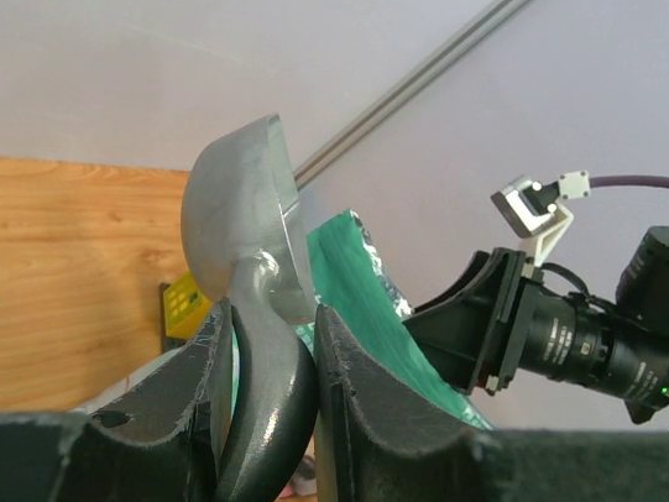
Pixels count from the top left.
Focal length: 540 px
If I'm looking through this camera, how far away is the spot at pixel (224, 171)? 18.0 cm
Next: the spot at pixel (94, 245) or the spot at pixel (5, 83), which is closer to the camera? the spot at pixel (5, 83)
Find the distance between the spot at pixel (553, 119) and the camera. 81.5 cm
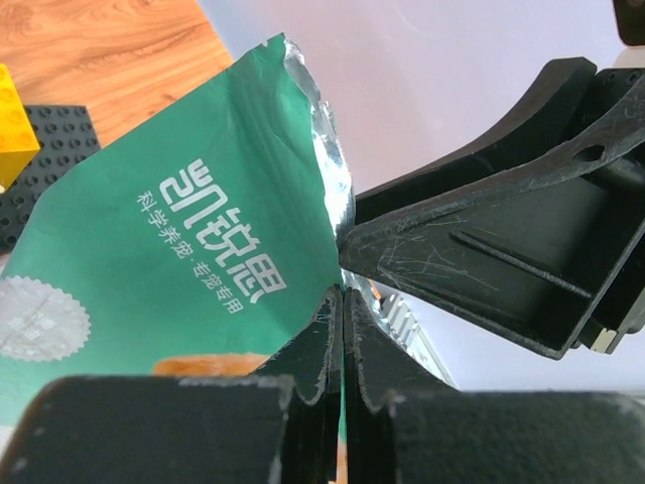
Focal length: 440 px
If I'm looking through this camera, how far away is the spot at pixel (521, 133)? 15.8 cm
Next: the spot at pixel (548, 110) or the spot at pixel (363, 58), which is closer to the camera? the spot at pixel (548, 110)
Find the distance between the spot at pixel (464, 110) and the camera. 57.6 cm
